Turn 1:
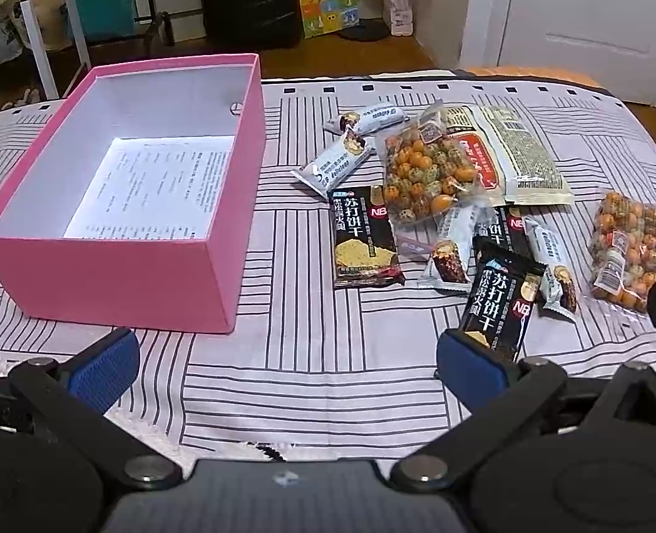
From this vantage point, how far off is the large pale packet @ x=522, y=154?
45.1 centimetres

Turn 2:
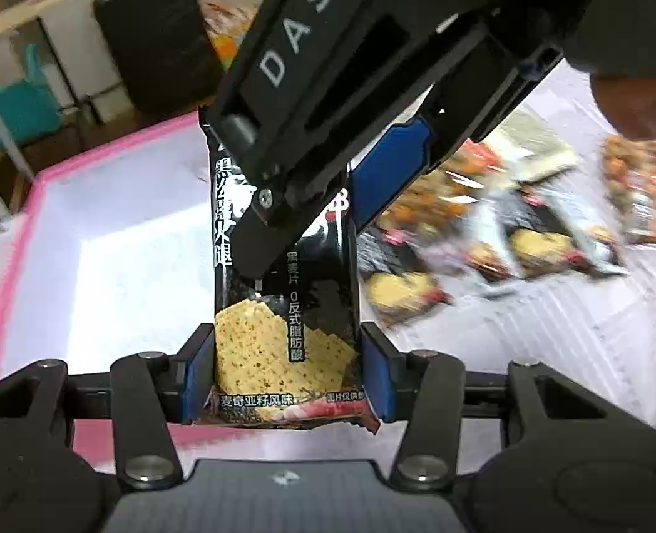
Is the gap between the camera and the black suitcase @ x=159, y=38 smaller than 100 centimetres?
no

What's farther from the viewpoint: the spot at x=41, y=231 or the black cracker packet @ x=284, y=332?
the spot at x=41, y=231

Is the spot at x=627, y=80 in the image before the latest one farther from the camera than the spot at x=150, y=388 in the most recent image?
yes

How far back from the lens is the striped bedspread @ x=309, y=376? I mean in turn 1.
35.6 centimetres

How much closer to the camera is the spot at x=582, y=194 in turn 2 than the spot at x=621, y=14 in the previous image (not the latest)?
78.9 centimetres

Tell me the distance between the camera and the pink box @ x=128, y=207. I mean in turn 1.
46.5 centimetres

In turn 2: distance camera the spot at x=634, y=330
34.2 centimetres

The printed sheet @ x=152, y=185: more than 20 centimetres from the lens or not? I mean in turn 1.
yes

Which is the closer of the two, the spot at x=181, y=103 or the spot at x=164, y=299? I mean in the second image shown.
the spot at x=164, y=299

